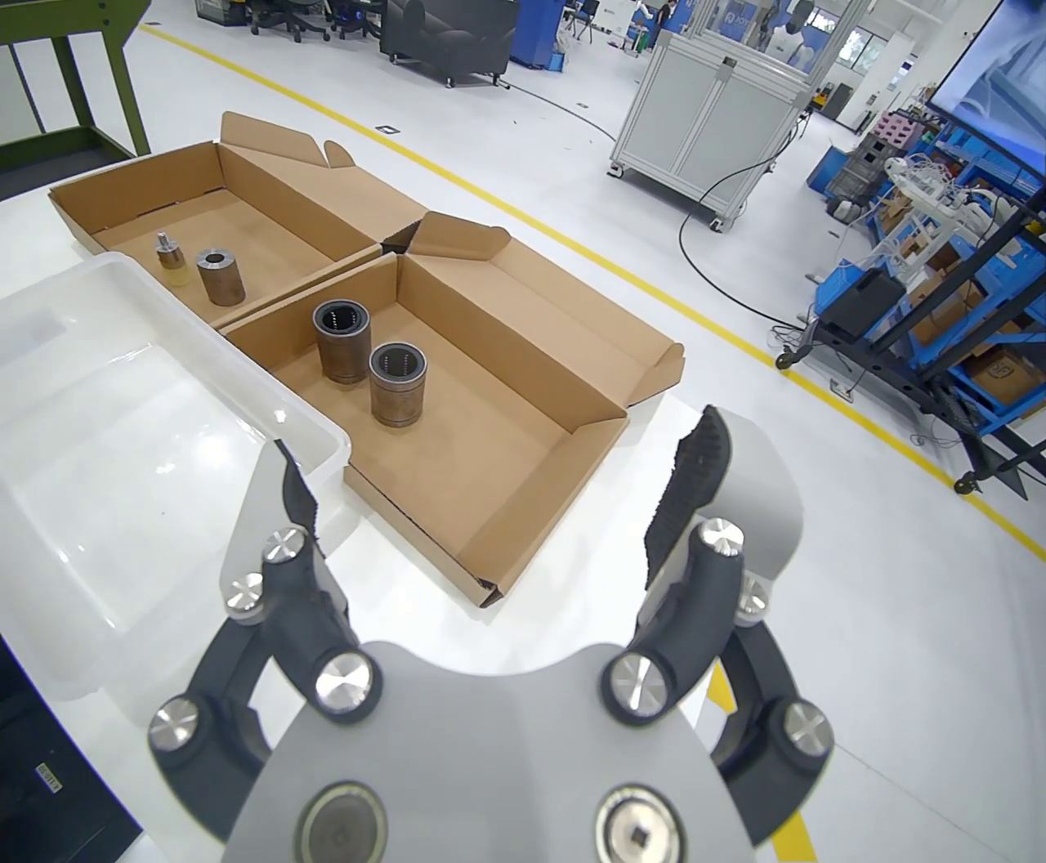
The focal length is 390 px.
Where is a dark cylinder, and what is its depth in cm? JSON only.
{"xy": [343, 322], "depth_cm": 39.0}
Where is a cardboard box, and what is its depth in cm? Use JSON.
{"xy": [539, 367], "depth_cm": 43.3}
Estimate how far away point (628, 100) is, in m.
4.525
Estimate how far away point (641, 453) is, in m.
0.479
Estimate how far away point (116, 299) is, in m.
0.339
